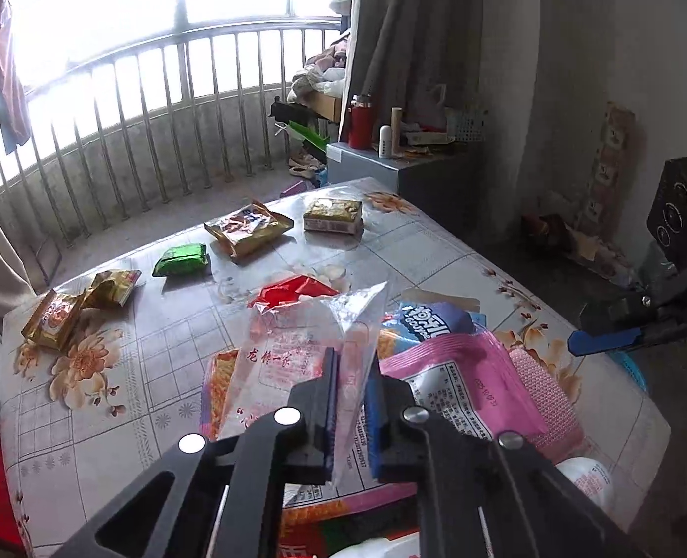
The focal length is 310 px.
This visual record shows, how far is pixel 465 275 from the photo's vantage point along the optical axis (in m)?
0.34

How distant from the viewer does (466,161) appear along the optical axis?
0.99 m

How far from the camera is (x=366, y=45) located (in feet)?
2.61

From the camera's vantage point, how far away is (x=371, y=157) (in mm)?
882

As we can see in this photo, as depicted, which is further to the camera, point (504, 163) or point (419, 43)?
point (504, 163)

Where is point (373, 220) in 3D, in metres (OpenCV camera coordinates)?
(0.043, -0.083, 0.431)

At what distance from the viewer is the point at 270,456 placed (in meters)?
0.06

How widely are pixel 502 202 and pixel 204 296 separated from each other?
50.34 inches

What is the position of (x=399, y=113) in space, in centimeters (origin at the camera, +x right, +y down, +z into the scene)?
(17.5, -52.5, 85.6)

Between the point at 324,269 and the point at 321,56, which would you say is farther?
the point at 321,56

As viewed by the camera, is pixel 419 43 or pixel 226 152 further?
pixel 226 152

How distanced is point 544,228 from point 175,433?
1.37 metres

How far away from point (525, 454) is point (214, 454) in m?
0.08

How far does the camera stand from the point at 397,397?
0.292ft

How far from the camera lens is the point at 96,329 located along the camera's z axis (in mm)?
276

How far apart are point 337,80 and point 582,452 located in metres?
1.40

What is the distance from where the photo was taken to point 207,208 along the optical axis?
1.54 m

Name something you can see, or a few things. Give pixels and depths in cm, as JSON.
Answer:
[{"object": "blue-purple packet", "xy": [425, 328], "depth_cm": 18.7}, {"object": "flowered tablecloth", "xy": [156, 348], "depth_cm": 26.1}, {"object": "pink packet", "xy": [460, 377], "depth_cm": 15.6}, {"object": "grey cabinet", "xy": [395, 164], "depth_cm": 84.0}, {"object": "pink sponge", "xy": [544, 387], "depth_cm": 18.7}, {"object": "small box", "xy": [334, 216], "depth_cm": 39.6}]
